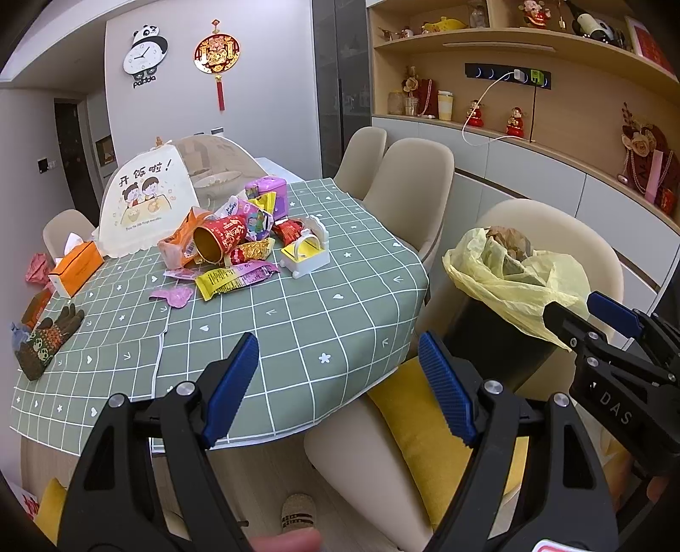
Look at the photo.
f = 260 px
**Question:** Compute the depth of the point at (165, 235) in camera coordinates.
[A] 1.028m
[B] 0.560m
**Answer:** [B]

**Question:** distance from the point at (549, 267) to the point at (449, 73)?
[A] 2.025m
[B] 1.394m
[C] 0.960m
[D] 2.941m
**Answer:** [B]

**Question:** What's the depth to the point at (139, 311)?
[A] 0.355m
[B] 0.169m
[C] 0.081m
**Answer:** [A]

